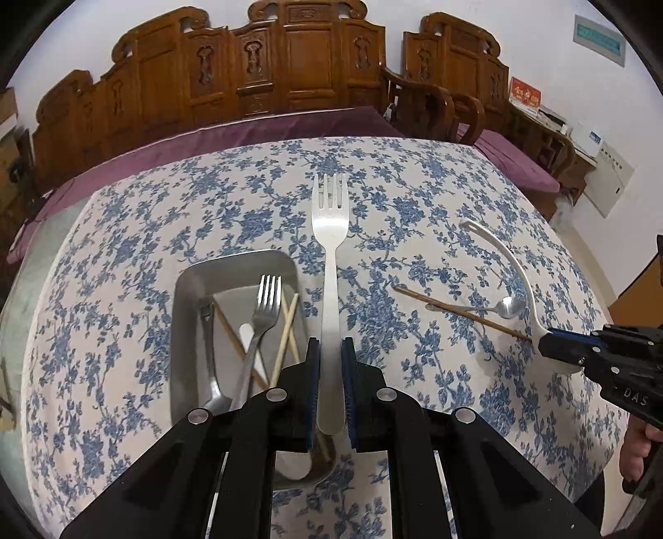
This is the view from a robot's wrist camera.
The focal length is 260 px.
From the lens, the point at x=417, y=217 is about 36.4 centimeters away.
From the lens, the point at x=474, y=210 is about 39.1 centimeters away.
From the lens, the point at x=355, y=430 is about 6.8 centimeters away.
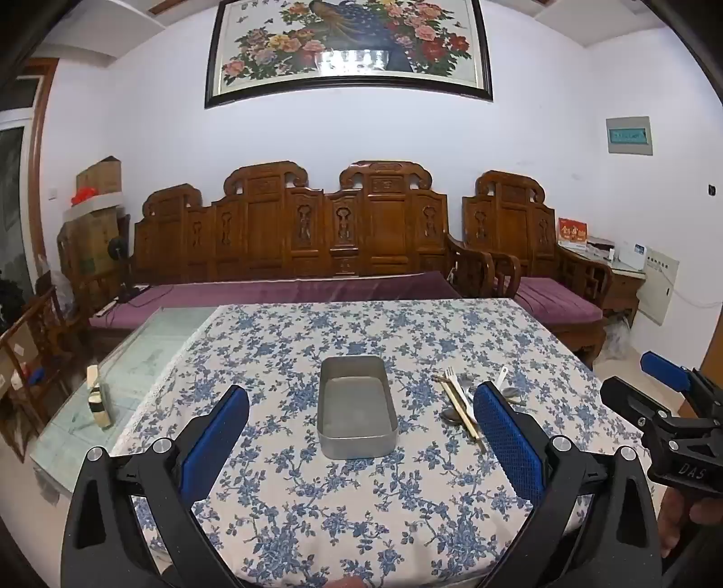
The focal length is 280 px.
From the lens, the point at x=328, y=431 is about 43.5 centimeters away.
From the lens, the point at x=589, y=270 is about 118.1 centimeters away.
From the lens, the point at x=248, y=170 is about 140.2 centimeters away.
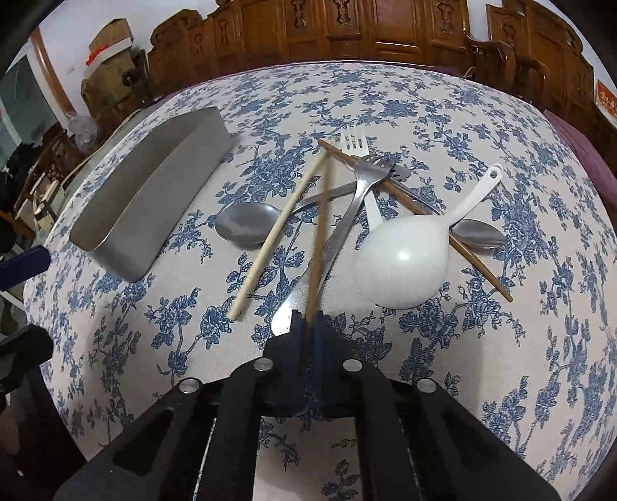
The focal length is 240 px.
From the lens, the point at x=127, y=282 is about 17.6 centimeters away.
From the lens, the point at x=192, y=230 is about 19.1 centimeters away.
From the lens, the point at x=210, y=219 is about 19.3 centimeters away.
